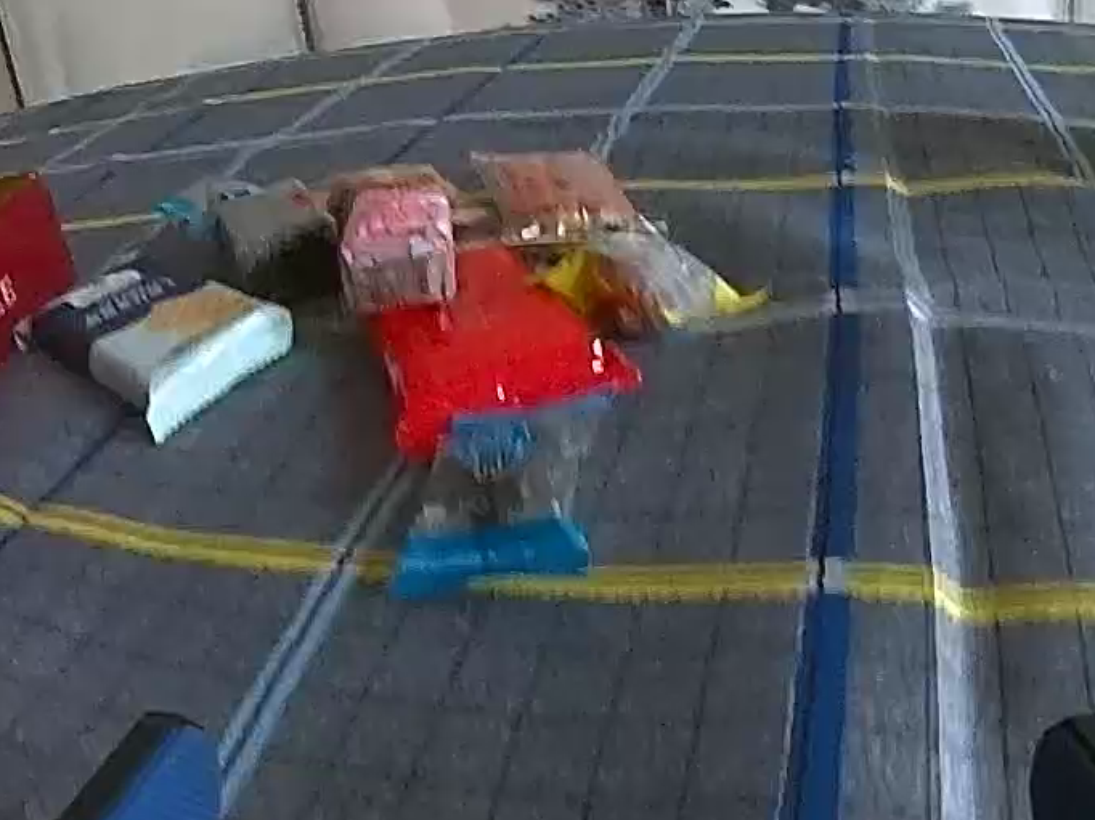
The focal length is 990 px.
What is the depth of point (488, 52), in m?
0.630
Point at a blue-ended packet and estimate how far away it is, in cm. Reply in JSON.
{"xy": [496, 514], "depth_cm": 20.1}
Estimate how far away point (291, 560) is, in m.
0.213
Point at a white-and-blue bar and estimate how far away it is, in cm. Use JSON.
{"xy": [167, 337], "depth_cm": 28.2}
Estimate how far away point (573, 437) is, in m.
0.220
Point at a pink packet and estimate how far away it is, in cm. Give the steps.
Position in the image: (400, 249)
Opposite edges: (339, 251), (455, 251)
Span in the image = 455 − 339 = 116 px
Physical span ≈ 3.4 cm
Depth = focal length × physical span / span in the image = 990 × 3.4 / 116 = 29.0 cm
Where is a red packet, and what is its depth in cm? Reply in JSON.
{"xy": [496, 345], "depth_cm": 25.7}
